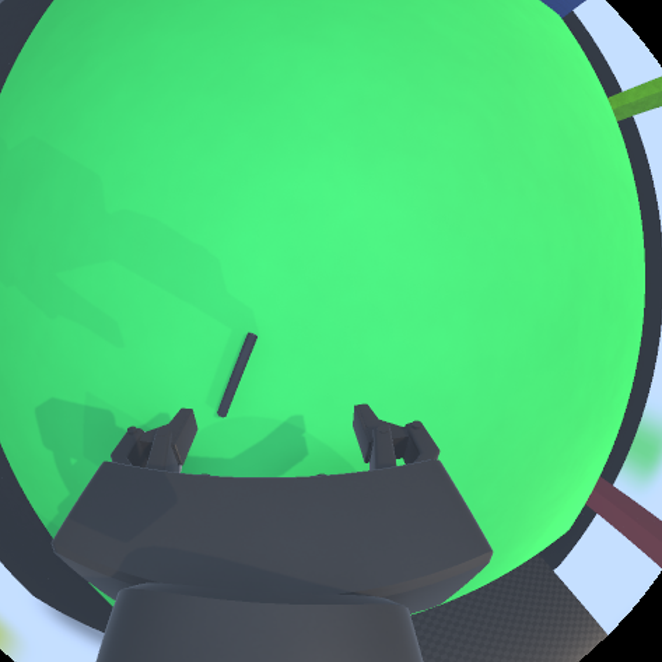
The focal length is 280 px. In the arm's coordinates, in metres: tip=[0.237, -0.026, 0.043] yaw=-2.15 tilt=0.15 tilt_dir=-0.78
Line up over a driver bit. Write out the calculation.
Driver bit: pixel (237, 374)
Going straight down, the gripper lands at: (274, 393)
Gap right in the image: about -0.020 m
Gap up in the image: about 0.014 m
Image right, in the arm's axes = (cos(yaw), sin(yaw)) = (cos(-2.15), sin(-2.15)) = (-0.547, -0.837)
Image up, in the arm's axes = (-sin(yaw), cos(yaw)) = (0.837, -0.547)
Move = gap right * image right + gap up * image up = -0.020 * (-0.547, -0.837) + 0.014 * (0.837, -0.547) = (0.023, 0.009) m
Target = tip + move = (0.237, -0.026) + (0.023, 0.009) = (0.260, -0.017) m
Length of the move = sqrt(0.023^2 + 0.009^2) = 0.025 m
Lined up before moving (within 0.02 m)? 0.025 >= 0.02, so no
